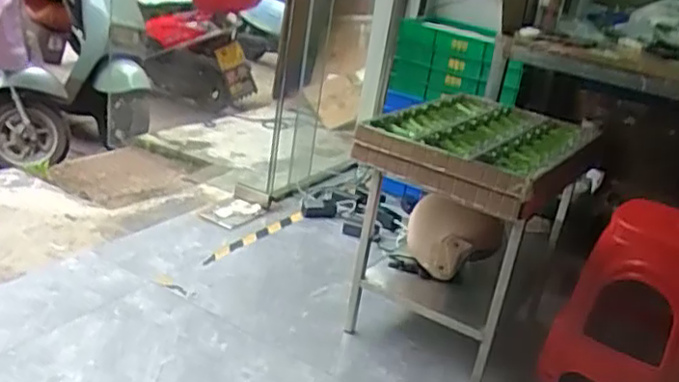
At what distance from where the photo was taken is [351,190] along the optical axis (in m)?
2.56

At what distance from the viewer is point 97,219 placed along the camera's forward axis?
89.35 inches

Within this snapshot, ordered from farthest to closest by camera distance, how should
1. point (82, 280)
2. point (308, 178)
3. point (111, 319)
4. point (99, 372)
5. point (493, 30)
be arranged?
point (308, 178)
point (493, 30)
point (82, 280)
point (111, 319)
point (99, 372)

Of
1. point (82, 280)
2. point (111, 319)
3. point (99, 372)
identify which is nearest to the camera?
point (99, 372)

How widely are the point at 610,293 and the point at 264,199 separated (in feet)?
4.06

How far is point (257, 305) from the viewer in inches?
74.31

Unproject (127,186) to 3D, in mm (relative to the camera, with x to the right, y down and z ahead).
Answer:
(-860, -18, 2709)

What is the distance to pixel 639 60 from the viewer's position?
2056mm

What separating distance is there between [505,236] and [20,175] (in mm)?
1950

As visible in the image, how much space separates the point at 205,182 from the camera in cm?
261.2

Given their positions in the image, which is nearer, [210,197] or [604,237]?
[604,237]

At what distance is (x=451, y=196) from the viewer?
151.3 centimetres

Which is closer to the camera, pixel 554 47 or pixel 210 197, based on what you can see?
pixel 554 47

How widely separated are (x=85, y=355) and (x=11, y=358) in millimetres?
158

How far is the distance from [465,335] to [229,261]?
2.756 ft

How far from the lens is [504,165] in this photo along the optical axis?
149.5 cm

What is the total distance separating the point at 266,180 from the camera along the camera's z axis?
9.257 feet

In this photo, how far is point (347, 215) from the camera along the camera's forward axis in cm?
243.2

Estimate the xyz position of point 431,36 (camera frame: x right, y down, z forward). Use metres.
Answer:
(0.332, -0.559, 2.407)

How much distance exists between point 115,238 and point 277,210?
574 mm

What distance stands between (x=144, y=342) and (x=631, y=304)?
116.7cm

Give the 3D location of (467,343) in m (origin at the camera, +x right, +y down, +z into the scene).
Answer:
(0.311, 0.372, 1.624)

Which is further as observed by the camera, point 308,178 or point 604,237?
point 308,178
